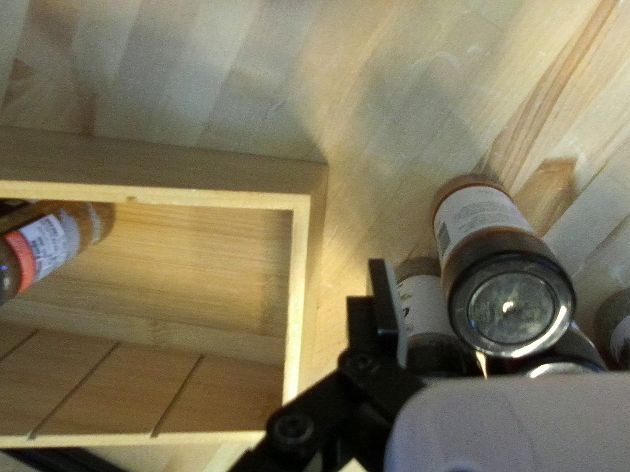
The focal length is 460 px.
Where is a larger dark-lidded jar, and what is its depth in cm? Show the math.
Pixel: (507, 286)
Edge pixels: (447, 299), (538, 237)
Span in the image = sqrt((538 - 447)**2 + (299 - 237)**2) = 110 px
Physical span ~ 4.1 cm
Depth = focal length * physical span / span in the image = 460 * 4.1 / 110 = 17.1 cm
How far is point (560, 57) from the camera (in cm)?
22.7
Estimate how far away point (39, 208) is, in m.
0.229
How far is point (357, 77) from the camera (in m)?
0.243
